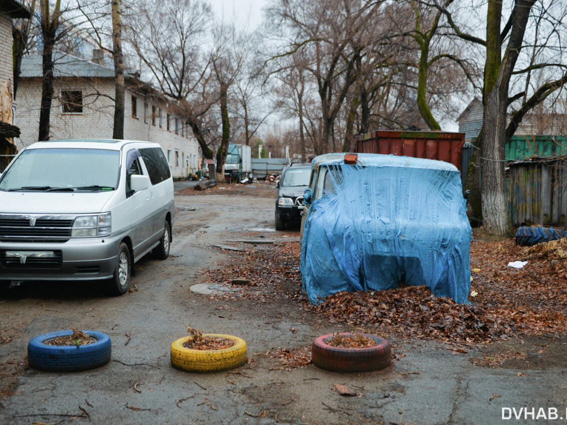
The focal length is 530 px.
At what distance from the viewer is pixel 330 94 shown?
31.4 m

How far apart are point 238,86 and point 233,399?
38623 millimetres

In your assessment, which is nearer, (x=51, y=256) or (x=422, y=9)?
(x=51, y=256)

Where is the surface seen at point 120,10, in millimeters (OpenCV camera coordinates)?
(-5277, -6532, 16983)

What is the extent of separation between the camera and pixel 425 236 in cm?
616

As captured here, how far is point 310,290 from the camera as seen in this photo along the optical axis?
6610 mm

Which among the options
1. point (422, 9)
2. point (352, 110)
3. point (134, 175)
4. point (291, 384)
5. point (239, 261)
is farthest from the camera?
point (352, 110)

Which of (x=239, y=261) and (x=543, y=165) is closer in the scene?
(x=239, y=261)

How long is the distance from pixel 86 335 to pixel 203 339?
3.47 ft

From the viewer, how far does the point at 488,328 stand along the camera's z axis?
568 centimetres

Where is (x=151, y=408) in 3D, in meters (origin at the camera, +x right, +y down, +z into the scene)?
(-0.93, 1.38, 3.70)

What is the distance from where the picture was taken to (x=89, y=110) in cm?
3405

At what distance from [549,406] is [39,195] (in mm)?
6173

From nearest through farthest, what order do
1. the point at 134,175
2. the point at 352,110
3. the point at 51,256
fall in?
the point at 51,256 < the point at 134,175 < the point at 352,110

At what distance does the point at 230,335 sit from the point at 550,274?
633 cm

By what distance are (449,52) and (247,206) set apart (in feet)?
36.0

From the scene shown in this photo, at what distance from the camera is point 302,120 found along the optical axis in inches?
2019

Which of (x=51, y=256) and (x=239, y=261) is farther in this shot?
(x=239, y=261)

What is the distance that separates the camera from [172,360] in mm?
4508

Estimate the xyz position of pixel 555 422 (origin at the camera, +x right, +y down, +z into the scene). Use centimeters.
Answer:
(184, 142, 362)

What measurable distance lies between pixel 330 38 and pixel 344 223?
2056 centimetres

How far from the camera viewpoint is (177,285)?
7.96 metres

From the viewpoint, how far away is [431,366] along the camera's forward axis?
4.65 meters
